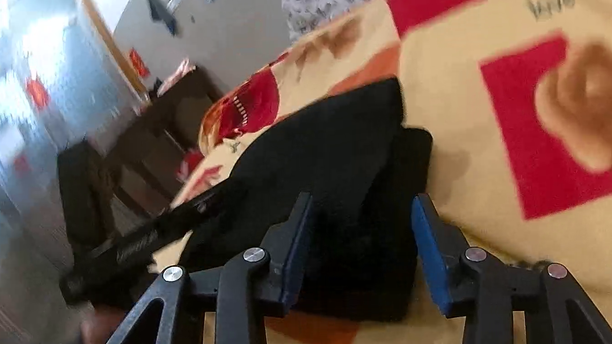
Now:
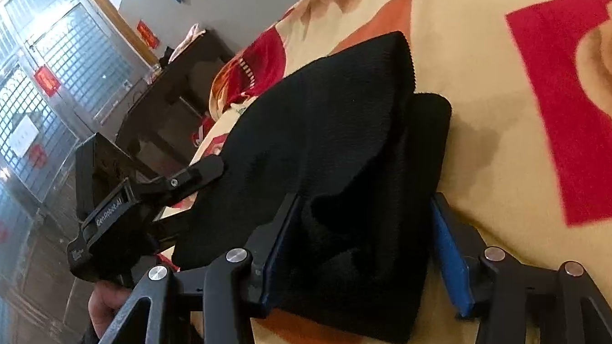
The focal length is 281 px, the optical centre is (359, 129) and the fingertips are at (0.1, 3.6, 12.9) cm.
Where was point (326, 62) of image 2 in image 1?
[326, 104]
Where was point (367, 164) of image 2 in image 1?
[364, 185]
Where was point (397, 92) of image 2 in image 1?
[389, 127]
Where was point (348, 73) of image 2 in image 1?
[348, 113]
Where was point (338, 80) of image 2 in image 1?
[338, 118]
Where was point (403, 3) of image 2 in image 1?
[391, 52]
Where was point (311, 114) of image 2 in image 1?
[313, 147]
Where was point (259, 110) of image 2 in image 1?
[261, 144]
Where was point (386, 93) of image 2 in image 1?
[379, 129]
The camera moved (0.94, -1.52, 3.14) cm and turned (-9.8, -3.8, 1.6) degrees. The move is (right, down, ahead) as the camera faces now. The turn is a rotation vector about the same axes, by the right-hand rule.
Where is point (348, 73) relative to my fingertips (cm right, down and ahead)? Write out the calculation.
Same point in image 1: (348, 113)
Lens distortion: small
Corrected for the turn = (348, 113) rotated by (9.8, 3.8, -1.6) degrees = (366, 64)
Shift in x = 366 - 348 = 18 px
Pixels from centre = 366 - 359 = 7 px
Depth = (focal length * move right - pixels from centre * move ahead) / shift = (281 * 0.94 - 7 * 3.14) / 18 = (264.14 - 21.98) / 18 = 242.16 / 18 = 13.5 cm
Right of the camera = (x - centre x) * depth / focal length = (348 - 359) * 13.5 / 281 = -0.5 cm
Down from the camera = (y - centre y) * depth / focal length = (73 - 129) * 13.5 / 281 = -2.7 cm
Offset = (right, down, depth) - fingertips = (-0.5, -2.7, 13.5) - (0.1, 3.6, 12.9) = (-0.6, -6.3, 0.6) cm
Between the fingers? no
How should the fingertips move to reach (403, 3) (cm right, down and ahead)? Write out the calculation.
Same point in image 1: (391, 52)
Lens distortion: small
Corrected for the turn = (391, 52) rotated by (9.8, 3.8, -1.6) degrees = (410, -5)
Shift in y = -5 - 3 = -8 px, too small to triangulate
Depth by eye ≈ 26.6 cm
Right of the camera ≈ 4.5 cm
Down from the camera ≈ -13.0 cm
Offset = (right, down, depth) - fingertips = (4.5, -13.0, 26.6) - (0.1, 3.6, 12.9) = (4.4, -16.6, 13.7) cm
Between the fingers? no
